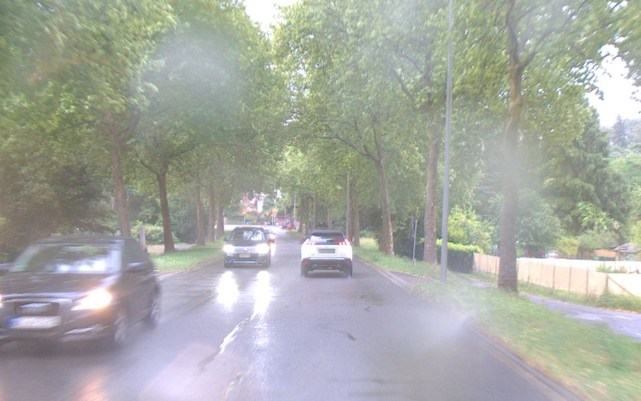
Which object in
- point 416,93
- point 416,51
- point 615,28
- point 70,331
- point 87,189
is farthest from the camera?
point 87,189

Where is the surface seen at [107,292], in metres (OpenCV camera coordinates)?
(-2.78, 1.15, 11.95)

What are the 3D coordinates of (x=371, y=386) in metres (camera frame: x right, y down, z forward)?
(0.51, 1.76, 8.91)

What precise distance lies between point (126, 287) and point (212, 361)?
2352 mm

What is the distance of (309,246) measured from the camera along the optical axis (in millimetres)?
29925

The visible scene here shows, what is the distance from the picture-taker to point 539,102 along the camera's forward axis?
37.0m

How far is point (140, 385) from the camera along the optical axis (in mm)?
9067

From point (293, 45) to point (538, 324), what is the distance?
93.4ft

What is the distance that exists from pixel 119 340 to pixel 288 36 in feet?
94.0

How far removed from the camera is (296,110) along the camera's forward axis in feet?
164

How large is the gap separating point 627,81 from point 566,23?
4.68 m

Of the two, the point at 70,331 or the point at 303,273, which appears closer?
the point at 70,331

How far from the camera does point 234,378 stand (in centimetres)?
945

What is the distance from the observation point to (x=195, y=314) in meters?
16.4

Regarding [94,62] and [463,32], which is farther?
[463,32]

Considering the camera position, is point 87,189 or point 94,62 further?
point 87,189

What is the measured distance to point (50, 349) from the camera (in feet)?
38.5

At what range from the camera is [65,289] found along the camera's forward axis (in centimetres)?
1177

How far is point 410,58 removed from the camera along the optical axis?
37.2 metres

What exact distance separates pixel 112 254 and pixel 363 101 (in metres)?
28.2

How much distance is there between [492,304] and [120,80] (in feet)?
42.6

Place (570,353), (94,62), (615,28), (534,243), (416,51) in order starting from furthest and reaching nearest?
(534,243) → (416,51) → (94,62) → (615,28) → (570,353)

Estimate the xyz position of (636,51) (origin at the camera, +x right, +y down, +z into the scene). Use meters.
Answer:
(7.56, -3.40, 21.38)
